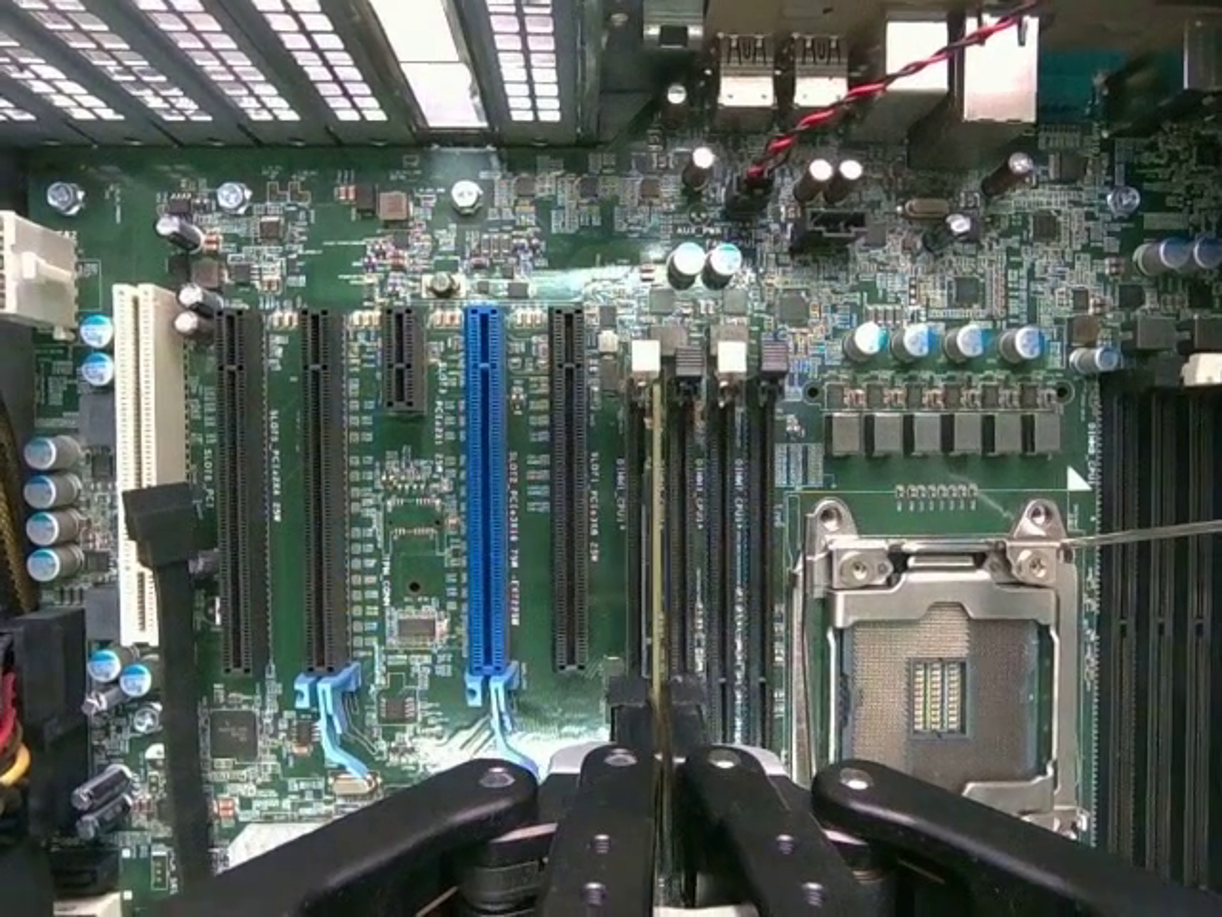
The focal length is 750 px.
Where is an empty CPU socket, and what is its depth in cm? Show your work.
Pixel: (934, 671)
Edges: (832, 655), (1076, 657)
Size in the image = sqrt((1076 - 832)^2 + (657 - 655)^2) = 244 px
True size: about 6.5 cm
Depth = focal length * true size / size in the image = 750 * 6.5 / 244 = 20.0 cm
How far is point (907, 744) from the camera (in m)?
0.193
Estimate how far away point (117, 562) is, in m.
0.190
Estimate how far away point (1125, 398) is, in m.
0.192
